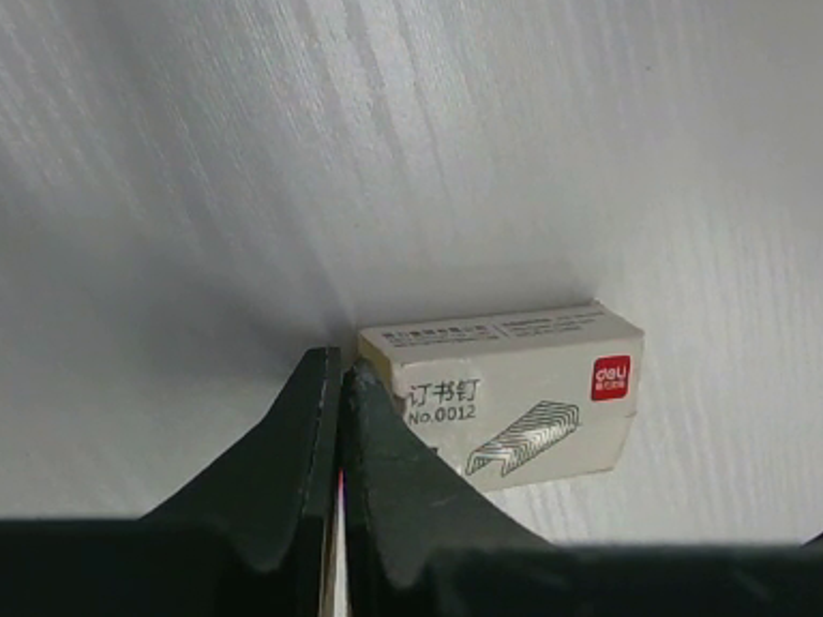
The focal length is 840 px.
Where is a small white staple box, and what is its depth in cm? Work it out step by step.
Location: (519, 397)
Edges: (498, 316), (517, 484)
Apparent size = √((517 - 498)² + (484 - 316)²) = 169 px
Actual size ≈ 3.0 cm
Distance = focal length · actual size / apparent size = 840 · 3.0 / 169 = 14.9 cm
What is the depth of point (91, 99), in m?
0.117
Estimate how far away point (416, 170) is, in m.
0.141
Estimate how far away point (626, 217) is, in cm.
16.3
